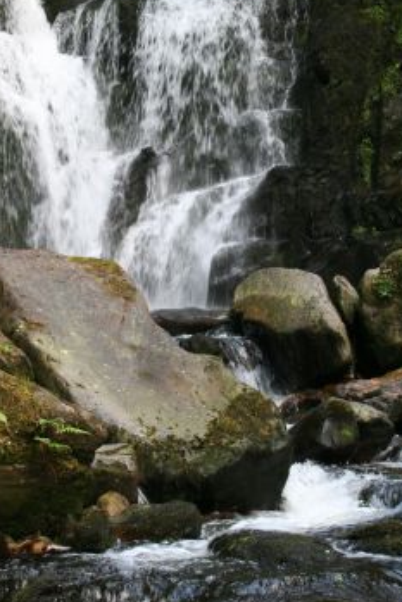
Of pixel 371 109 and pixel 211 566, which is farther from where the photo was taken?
pixel 371 109

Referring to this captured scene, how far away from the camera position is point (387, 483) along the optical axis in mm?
9685

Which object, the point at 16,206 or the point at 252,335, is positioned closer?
the point at 252,335

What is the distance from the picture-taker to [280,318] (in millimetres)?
12878

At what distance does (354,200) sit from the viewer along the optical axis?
16.2 meters

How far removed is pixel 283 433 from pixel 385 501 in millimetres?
1023

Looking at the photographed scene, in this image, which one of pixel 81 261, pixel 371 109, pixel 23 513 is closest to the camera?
pixel 23 513

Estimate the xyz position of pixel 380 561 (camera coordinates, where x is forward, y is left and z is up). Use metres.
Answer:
(7.72, -1.16, -1.68)

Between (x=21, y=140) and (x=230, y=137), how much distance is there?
10.3ft

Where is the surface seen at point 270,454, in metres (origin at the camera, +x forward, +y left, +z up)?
(9.72, -0.57, -1.25)

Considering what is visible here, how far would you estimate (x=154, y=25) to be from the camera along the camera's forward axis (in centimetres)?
1827

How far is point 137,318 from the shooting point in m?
10.8

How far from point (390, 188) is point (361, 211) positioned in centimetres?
50

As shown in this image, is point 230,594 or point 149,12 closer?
point 230,594

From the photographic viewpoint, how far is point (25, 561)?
7.75 metres

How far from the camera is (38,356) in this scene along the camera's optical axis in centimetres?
983

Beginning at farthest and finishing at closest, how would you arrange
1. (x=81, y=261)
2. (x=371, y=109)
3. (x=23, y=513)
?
(x=371, y=109) → (x=81, y=261) → (x=23, y=513)

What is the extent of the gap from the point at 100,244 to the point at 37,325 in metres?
6.95

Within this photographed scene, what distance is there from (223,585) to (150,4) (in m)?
13.1

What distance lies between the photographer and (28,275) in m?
10.7

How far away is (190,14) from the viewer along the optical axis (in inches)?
716

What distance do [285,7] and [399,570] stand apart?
12.2 metres

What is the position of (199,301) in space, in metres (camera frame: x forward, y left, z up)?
(15.88, 0.02, 0.01)
